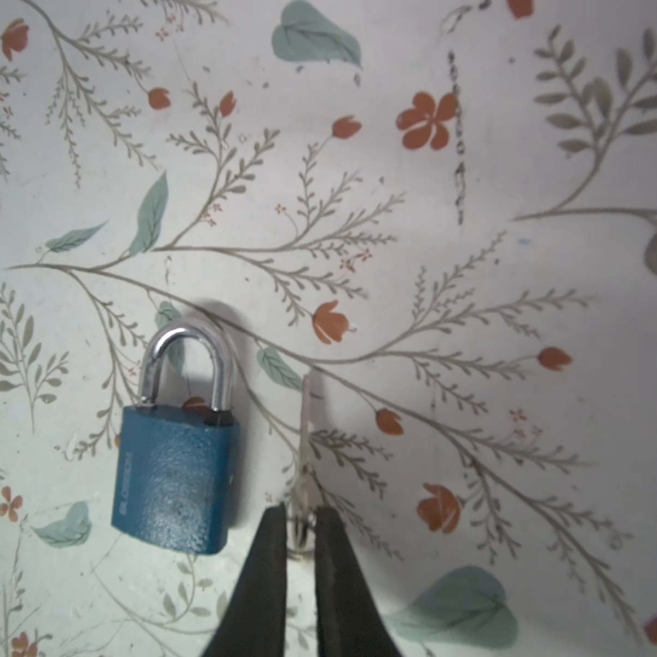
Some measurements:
- Which side of the key at (x=306, y=414), left or right from the camera's view, is farther from the blue padlock for a hand to reach in?
= right
- Claim one: the key at (x=306, y=414) sits left of the blue padlock. Claim two: the key at (x=306, y=414) sits right of the blue padlock. Which claim is false, the second claim or the first claim?
= the first claim
